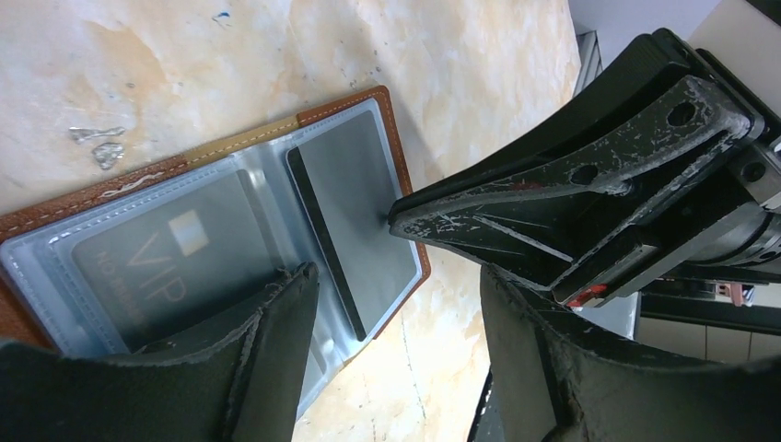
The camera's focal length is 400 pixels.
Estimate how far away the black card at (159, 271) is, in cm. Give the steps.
Physical span ~ 5.1 cm
Edge pixels: (98, 300), (263, 225)
Apparent span = sqrt((263 - 98)**2 + (300 - 225)**2) = 181 px
Depth = focal length * physical span / apparent span = 400 * 5.1 / 181 = 11.3 cm
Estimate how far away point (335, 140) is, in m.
0.163
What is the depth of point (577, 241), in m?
0.167
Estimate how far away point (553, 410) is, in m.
0.078
